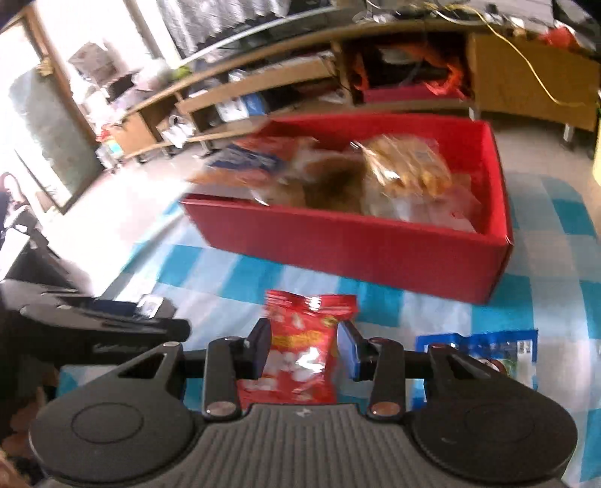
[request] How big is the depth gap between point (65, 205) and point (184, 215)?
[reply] 152.2 centimetres
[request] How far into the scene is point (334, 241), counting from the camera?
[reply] 20.2 centimetres
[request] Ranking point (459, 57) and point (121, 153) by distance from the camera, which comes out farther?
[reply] point (121, 153)
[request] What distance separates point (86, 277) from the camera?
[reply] 99.4 centimetres
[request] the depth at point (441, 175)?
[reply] 19.8 centimetres
